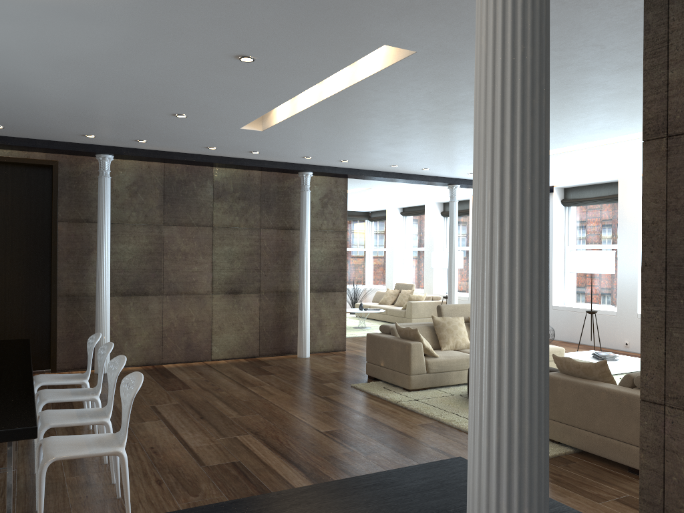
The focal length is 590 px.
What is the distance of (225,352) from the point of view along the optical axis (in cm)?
894

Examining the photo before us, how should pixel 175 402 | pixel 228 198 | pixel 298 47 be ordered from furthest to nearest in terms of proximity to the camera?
1. pixel 228 198
2. pixel 175 402
3. pixel 298 47

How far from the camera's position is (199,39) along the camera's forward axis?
3918 millimetres

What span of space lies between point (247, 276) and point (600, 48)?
627cm

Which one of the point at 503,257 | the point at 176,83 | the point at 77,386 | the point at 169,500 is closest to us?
the point at 503,257

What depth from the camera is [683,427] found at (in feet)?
7.07

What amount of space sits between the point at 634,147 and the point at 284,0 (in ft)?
19.0

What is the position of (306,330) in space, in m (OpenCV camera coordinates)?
(-0.56, 1.16, 9.23)

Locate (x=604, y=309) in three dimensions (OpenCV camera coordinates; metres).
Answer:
(4.76, 0.96, 10.74)

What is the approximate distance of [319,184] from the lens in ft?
31.8

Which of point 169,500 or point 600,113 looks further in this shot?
point 600,113

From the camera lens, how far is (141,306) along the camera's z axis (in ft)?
27.4

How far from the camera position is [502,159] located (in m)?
1.25

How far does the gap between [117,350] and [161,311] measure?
31.2 inches

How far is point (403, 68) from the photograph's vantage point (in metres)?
4.46

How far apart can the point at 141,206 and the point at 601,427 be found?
254 inches

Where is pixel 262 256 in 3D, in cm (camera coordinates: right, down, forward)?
(-124, 1, 921)

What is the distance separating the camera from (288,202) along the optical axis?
30.9ft

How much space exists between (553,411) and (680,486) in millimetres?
2908

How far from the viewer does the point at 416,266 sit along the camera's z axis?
16229 millimetres

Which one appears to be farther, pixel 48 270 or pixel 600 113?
pixel 48 270

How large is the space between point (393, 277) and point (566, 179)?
6.94m

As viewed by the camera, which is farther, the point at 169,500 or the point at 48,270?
the point at 48,270
